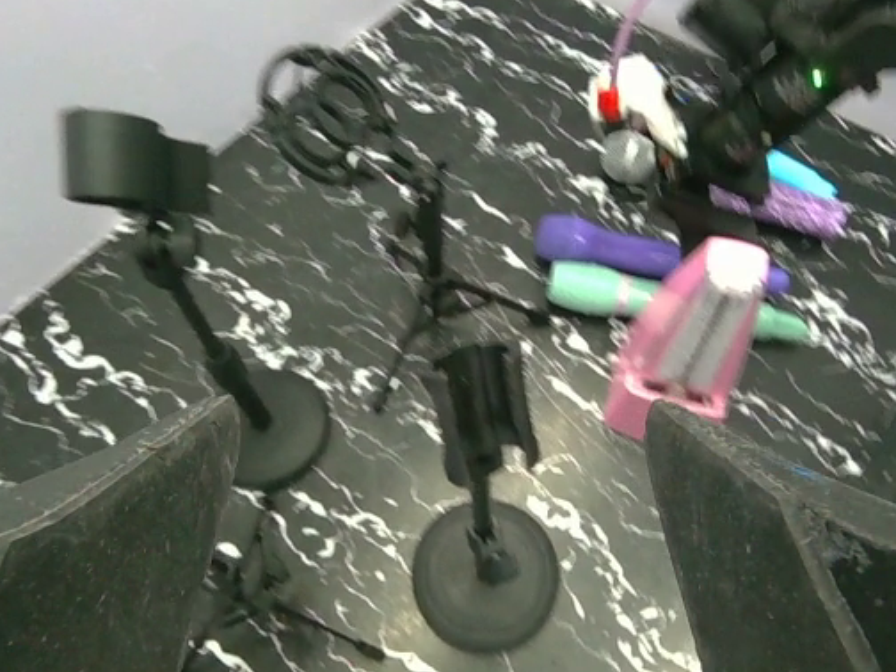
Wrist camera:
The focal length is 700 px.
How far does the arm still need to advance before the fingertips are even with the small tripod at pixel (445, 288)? Something like 32.2cm.
